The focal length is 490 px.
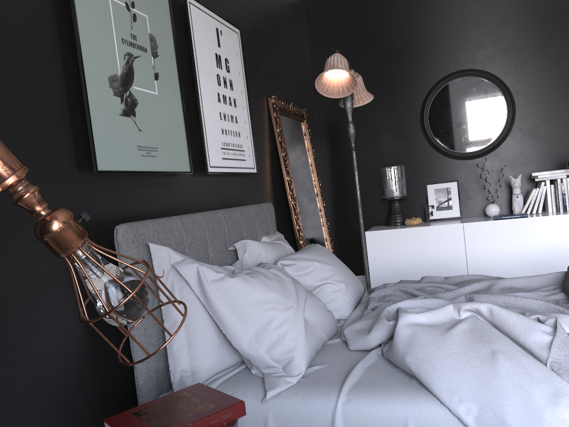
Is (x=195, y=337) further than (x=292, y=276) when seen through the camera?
No

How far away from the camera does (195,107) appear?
2998 mm

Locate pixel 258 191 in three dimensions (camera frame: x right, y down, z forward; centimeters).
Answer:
(-20, -25, 380)

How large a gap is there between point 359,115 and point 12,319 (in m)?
4.47

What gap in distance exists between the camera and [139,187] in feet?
7.87

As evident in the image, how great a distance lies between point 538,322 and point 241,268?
4.91ft

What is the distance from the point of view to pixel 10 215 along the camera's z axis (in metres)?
1.70

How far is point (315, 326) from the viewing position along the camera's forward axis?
222 centimetres

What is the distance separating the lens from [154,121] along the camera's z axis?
2483 mm

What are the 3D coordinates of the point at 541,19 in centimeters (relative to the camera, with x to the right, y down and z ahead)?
(251, -199, 482)

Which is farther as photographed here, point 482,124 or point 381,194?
point 381,194

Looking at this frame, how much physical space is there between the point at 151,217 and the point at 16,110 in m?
0.85

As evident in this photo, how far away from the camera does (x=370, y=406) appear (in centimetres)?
177

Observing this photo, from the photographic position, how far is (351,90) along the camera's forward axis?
147 inches

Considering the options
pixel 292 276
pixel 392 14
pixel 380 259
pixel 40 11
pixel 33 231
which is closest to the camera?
pixel 33 231

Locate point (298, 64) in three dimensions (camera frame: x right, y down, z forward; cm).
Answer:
(14, -166, 514)

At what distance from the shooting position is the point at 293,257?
2847mm

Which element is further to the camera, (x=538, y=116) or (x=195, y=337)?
(x=538, y=116)

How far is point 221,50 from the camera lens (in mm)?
3310

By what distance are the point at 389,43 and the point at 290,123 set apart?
5.40ft

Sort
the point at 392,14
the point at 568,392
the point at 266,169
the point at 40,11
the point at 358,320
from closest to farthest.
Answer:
the point at 568,392 → the point at 40,11 → the point at 358,320 → the point at 266,169 → the point at 392,14

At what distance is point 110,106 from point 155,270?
0.75 meters

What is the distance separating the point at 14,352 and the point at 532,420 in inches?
66.8
